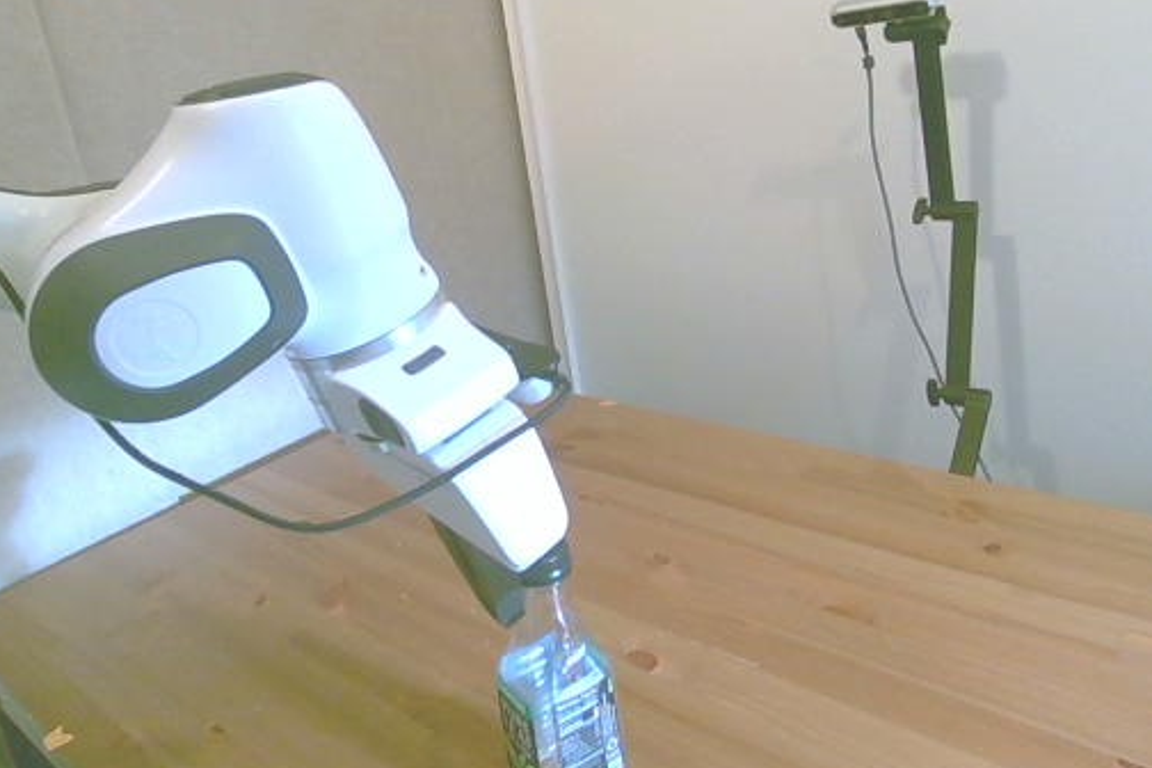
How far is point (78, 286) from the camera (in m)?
0.363
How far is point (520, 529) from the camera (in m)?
0.429
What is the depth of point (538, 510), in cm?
43.4
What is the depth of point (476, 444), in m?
0.422
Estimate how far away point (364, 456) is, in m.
0.563
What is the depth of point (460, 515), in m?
0.462
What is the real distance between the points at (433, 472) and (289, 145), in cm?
18.1
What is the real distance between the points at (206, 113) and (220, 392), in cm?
12.3
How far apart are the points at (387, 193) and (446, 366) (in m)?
0.088
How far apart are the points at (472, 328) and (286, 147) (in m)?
0.126
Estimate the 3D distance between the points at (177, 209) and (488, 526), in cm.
19.8
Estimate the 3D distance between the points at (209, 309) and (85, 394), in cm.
6.1
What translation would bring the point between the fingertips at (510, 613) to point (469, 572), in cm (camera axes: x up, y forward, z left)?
3.2, -1.9, 2.3
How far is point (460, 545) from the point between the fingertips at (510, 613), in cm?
6.8
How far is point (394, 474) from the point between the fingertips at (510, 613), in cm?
11.6
